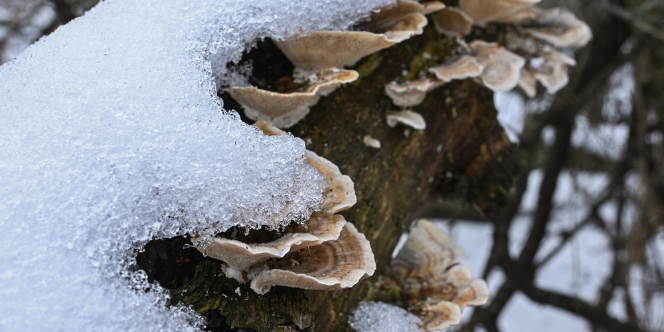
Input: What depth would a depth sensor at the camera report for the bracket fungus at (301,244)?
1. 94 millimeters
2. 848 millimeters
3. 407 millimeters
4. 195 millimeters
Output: 4
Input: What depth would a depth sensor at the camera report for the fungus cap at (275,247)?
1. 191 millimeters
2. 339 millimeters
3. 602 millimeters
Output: 1
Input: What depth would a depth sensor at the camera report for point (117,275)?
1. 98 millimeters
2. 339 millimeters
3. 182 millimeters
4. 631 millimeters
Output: 3
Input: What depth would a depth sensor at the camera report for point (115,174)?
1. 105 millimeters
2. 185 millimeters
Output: 2
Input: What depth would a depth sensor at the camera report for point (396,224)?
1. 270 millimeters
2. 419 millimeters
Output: 1
